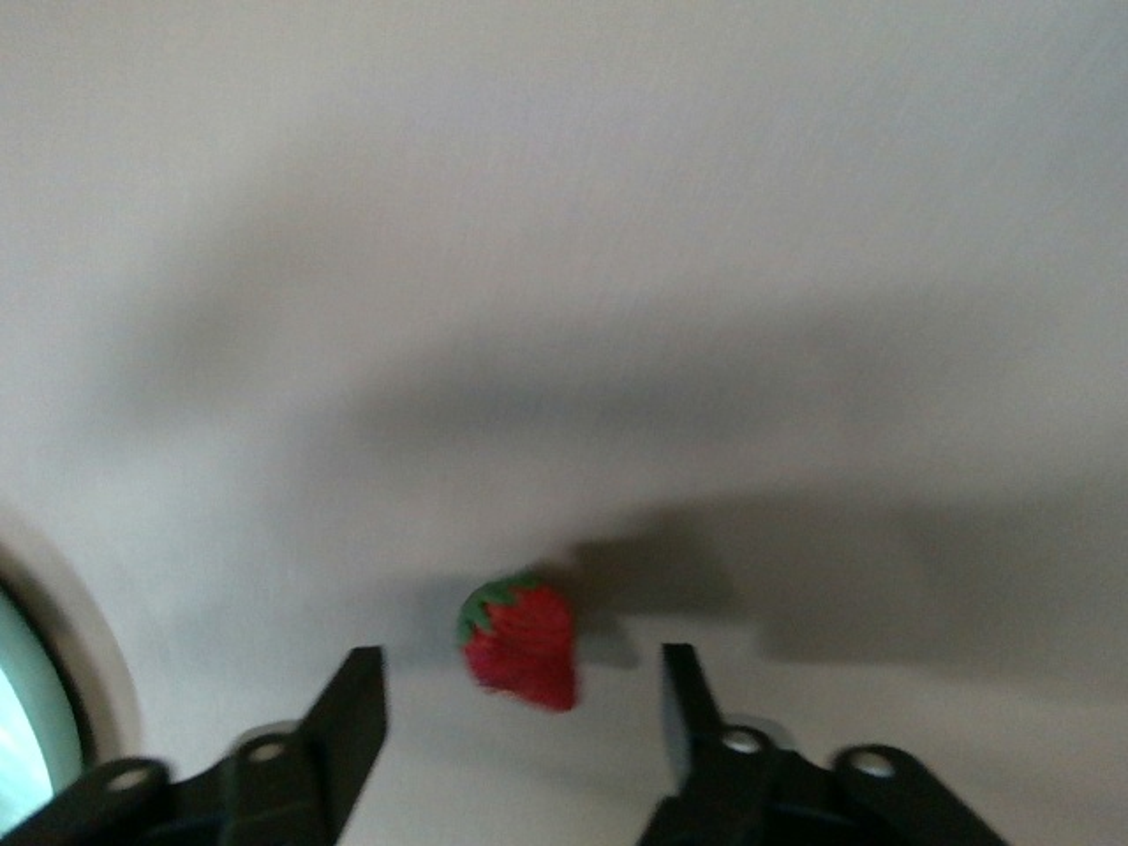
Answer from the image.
**Judging by the image, how wide do you think the strawberry is?**
3.0 cm.

